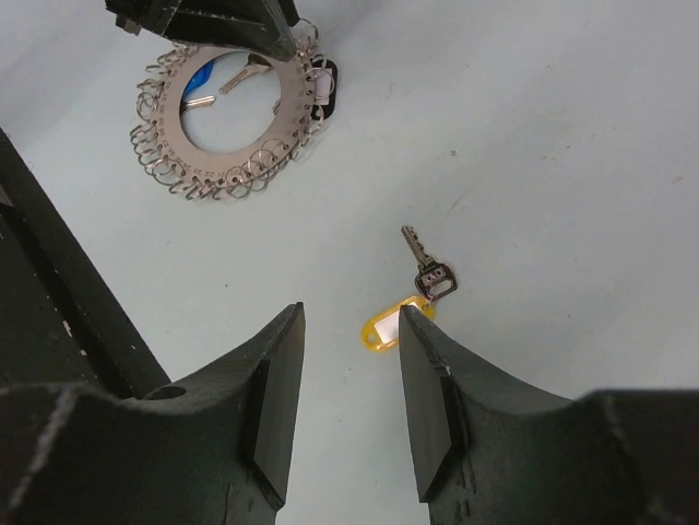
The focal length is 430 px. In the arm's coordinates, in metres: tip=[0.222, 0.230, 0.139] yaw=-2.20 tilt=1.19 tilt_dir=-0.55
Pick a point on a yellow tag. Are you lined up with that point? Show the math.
Yellow tag: at (379, 333)
Spot straight below the gripper: (397, 347)
Gap right in the image ~ -0.010 m
Gap up in the image ~ 0.009 m
Image right, in the arm's axes = (cos(yaw), sin(yaw)) = (cos(-2.20), sin(-2.20)) = (-0.589, -0.808)
Image up, in the arm's axes = (-sin(yaw), cos(yaw)) = (0.808, -0.589)
Move = gap right * image right + gap up * image up = -0.010 * (-0.589, -0.808) + 0.009 * (0.808, -0.589) = (0.013, 0.003) m
New position = tip + move = (0.222, 0.230) + (0.013, 0.003) = (0.235, 0.233) m
Length of the move = sqrt(0.013**2 + 0.003**2) = 0.013 m
Lined up (within 0.02 m)? 0.013 < 0.02, so yes
